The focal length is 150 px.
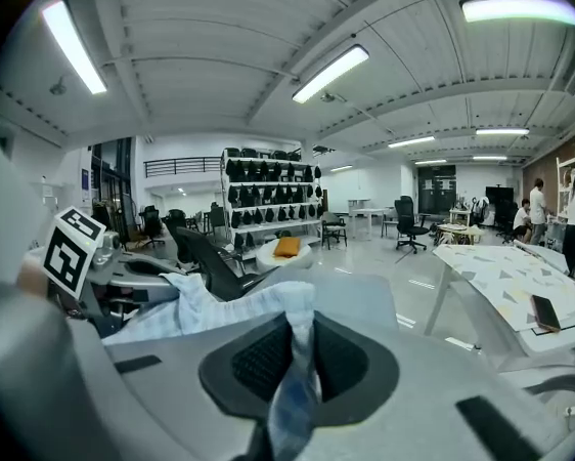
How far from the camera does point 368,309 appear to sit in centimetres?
48.9

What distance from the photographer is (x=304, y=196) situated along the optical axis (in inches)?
128.49

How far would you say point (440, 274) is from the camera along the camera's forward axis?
5.140ft

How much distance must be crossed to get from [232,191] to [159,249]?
2.89 meters

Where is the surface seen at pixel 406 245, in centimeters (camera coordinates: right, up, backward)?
(273.6, -33.4, -294.2)

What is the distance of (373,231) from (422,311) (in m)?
3.97

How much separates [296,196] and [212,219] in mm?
1888

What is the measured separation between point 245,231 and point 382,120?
3797 millimetres

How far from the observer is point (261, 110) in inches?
90.64

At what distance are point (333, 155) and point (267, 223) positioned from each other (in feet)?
12.30

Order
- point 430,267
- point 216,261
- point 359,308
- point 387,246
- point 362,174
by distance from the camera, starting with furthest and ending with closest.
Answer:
point 362,174 → point 387,246 → point 430,267 → point 216,261 → point 359,308

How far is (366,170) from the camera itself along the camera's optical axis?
4.59 m

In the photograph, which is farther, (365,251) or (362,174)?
(362,174)

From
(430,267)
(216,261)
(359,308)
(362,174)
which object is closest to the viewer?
(359,308)

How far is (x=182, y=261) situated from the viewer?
2.15 m

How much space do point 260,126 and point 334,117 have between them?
5.369 feet

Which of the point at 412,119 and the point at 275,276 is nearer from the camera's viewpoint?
the point at 275,276

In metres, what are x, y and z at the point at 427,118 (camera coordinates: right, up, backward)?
(3.006, 2.533, -2.156)

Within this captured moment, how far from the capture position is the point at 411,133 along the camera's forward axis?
10.002 ft

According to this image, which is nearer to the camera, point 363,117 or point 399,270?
point 399,270

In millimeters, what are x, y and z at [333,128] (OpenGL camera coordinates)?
(1087, 2548, -3334)

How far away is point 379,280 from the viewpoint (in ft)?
2.24

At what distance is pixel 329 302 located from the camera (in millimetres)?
574
